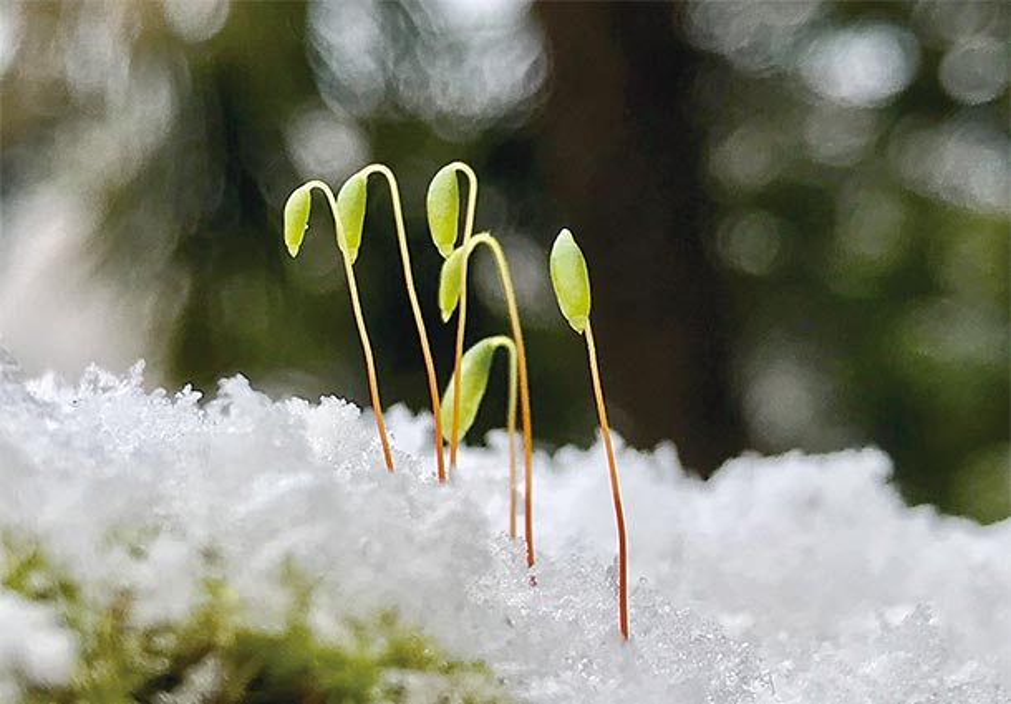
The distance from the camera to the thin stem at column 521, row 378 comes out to 0.061 m.
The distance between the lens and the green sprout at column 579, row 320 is 0.057 m.
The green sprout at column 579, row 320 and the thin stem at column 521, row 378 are 0.005 m apart.
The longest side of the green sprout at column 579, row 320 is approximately 0.014 m.
